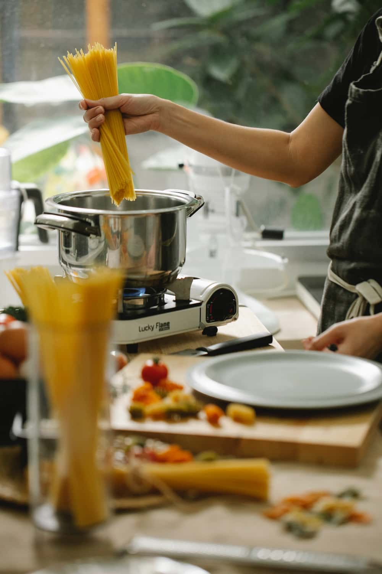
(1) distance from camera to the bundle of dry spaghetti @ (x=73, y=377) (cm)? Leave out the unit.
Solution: 114.5
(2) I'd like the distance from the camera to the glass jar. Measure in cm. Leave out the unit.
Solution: 115.7
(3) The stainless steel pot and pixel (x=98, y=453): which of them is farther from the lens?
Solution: stainless steel pot
